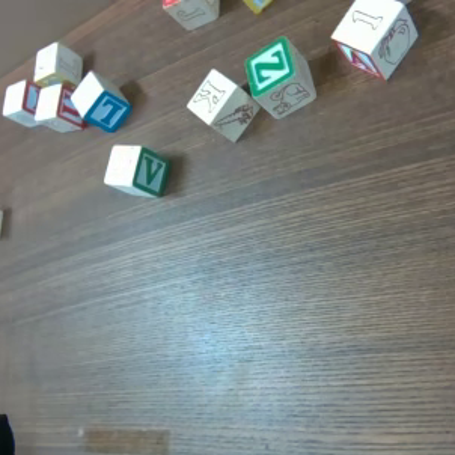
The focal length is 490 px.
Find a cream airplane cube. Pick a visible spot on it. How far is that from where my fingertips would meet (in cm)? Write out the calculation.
Where the fingertips would meet: pixel (247, 449), depth ≈ 9.5 cm
Cream airplane cube: pixel (220, 104), depth ≈ 30.4 cm
Forward = object depth - fingertip depth = 30.4 - 9.5 = 20.9 cm
Right of the fingertips ≈ -1.7 cm
Down from the fingertips ≈ -13.8 cm
Straight-line distance = √(forward² + right² + down²) = √(20.9² + (-1.7)² + (-13.8)²) = 25.1 cm
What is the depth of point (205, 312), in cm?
32.0
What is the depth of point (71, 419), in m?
0.37
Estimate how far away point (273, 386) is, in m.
0.28
